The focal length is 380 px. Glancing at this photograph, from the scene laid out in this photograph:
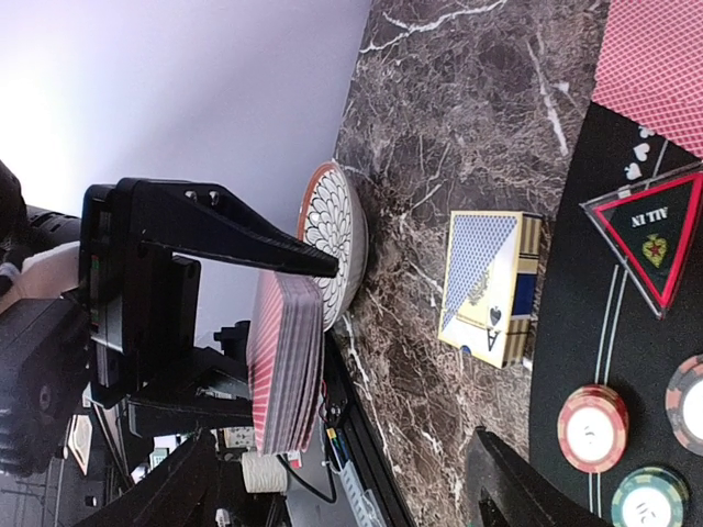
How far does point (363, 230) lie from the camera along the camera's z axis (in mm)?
385

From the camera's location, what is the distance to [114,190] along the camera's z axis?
12.0 cm

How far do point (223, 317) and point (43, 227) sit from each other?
54.8cm

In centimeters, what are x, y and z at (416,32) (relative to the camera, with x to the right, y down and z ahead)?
(7.5, -23.0, 31.9)

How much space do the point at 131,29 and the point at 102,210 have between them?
0.436 meters

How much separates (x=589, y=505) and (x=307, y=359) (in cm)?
17.3

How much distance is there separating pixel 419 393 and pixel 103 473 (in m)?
5.503

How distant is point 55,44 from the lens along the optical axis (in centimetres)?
35.0

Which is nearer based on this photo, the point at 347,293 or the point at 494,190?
the point at 494,190

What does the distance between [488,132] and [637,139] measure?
0.116 metres

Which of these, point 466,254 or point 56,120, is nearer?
point 466,254

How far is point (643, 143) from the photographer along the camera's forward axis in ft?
0.429

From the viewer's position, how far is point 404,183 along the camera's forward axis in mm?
345

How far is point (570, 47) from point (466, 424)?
259mm

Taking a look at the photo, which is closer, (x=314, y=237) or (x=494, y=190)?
(x=494, y=190)

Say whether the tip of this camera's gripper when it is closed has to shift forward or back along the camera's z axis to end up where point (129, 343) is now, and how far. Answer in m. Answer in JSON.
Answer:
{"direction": "forward", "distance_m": 0.040}

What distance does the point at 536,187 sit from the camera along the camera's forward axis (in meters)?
0.200

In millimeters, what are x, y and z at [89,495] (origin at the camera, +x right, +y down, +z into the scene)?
(-3253, 2991, 3464)

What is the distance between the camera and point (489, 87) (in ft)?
0.766

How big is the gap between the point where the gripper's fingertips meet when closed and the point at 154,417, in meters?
0.092

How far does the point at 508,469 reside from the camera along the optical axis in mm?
70

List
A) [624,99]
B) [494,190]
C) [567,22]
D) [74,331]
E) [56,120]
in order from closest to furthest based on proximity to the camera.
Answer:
[74,331]
[624,99]
[567,22]
[494,190]
[56,120]

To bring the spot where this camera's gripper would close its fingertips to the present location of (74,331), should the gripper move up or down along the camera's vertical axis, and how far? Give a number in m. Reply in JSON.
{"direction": "up", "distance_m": 0.032}

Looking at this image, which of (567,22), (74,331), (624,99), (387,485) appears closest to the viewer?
(74,331)

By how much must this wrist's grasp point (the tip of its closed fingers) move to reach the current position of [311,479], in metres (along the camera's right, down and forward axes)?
(-0.049, 0.302, 0.456)

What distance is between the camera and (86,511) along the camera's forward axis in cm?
326.8

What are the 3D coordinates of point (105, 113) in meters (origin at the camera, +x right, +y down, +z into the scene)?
(-0.333, -0.213, 0.432)
